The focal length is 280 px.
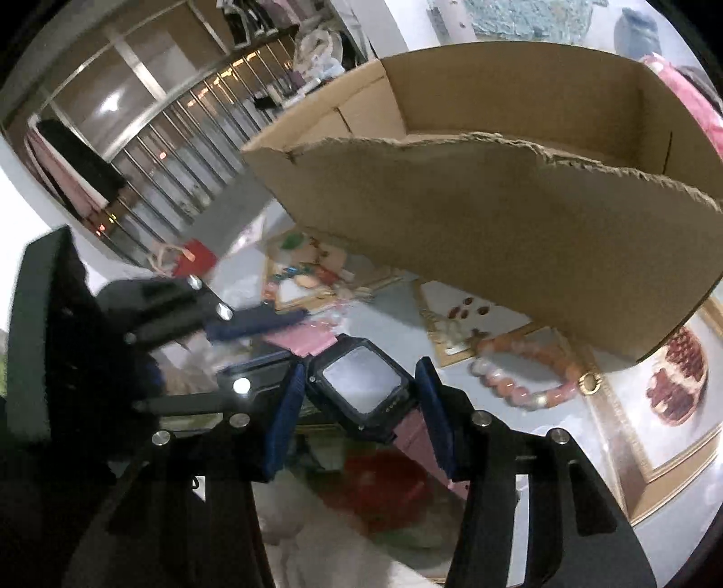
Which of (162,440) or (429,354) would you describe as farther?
(429,354)

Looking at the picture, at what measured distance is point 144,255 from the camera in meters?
1.891

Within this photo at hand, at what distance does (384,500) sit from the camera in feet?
0.417

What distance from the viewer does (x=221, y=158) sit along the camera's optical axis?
6.845 ft

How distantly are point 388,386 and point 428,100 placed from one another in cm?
34.1

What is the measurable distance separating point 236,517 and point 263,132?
0.261 meters

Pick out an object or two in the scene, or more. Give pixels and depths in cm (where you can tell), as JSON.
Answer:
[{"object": "peach bead bracelet", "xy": [532, 376]}, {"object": "tablecloth", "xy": [576, 424], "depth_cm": 10.2}, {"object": "cardboard box", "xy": [497, 217], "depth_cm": 10.2}]

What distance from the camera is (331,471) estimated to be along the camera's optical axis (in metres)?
0.149

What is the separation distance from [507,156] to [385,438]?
11.2 cm

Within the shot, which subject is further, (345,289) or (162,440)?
(345,289)

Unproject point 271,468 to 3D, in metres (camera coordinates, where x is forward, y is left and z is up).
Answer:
(0.066, 0.024, -0.048)

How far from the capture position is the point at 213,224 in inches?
72.22

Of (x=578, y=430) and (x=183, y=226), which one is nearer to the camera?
(x=578, y=430)

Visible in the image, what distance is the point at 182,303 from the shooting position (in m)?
0.139

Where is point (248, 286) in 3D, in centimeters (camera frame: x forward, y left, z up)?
(28.9, 11.9, 1.5)

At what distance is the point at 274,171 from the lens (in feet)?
0.631

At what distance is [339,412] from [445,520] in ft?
0.294

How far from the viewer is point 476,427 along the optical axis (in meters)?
0.072
